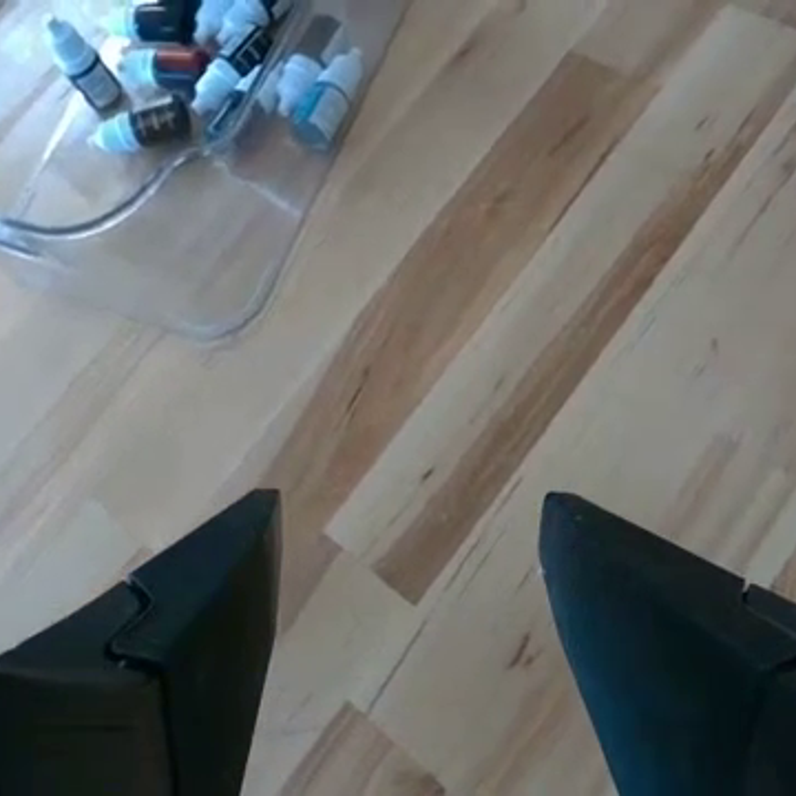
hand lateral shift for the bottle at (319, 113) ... 1.1 inches to the left
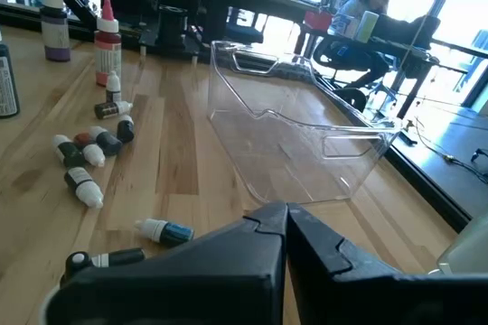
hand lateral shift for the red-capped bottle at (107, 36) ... 9.1 inches to the left
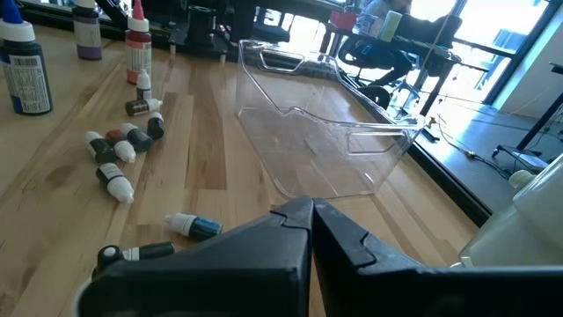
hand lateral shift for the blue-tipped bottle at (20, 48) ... 11.0 inches to the left
